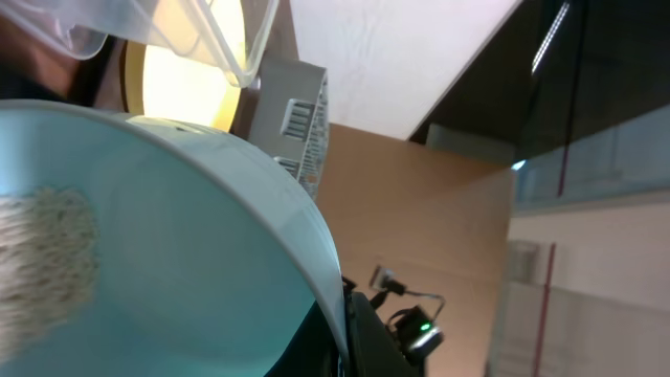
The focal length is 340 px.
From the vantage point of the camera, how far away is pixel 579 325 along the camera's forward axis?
2.323m

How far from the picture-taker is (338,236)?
115.5 centimetres

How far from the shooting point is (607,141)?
2.228 metres

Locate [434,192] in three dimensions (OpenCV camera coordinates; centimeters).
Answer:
(33.7, 1.1, 118.2)

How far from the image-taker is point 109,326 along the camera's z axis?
0.414 feet

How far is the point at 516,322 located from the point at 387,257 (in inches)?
93.38

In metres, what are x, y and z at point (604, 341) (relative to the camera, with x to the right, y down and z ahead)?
(1.707, 0.979, 2.153)

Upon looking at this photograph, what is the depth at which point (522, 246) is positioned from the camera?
2.858 metres

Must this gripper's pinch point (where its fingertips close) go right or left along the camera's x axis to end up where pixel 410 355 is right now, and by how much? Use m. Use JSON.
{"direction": "right", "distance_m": 0.120}

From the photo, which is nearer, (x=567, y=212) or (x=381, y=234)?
(x=381, y=234)

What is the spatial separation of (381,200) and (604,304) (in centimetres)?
199.0

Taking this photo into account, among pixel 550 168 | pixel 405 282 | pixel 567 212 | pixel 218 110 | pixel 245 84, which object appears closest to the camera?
pixel 245 84

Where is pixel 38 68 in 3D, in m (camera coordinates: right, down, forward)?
(-0.154, -0.062, 0.173)

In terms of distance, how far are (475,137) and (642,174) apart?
1409mm

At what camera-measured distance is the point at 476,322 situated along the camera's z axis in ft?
3.716

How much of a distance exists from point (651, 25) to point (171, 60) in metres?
2.640

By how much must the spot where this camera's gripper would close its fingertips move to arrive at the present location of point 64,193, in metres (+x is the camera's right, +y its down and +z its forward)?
(-0.086, -0.032, 0.012)

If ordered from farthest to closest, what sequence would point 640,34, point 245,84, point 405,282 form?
1. point 640,34
2. point 405,282
3. point 245,84

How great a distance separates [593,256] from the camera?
226.7 cm

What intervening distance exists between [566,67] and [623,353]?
184.7 cm

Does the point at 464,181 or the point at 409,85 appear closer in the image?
the point at 409,85

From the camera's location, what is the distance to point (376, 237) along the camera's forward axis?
45.59 inches

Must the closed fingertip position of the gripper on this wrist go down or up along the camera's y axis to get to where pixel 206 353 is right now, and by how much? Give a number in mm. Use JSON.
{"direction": "down", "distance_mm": 31}

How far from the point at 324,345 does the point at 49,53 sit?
0.695ft

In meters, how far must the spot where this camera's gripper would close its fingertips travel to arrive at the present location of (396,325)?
0.525

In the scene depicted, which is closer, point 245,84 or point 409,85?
point 245,84

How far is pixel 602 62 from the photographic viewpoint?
2.159 meters
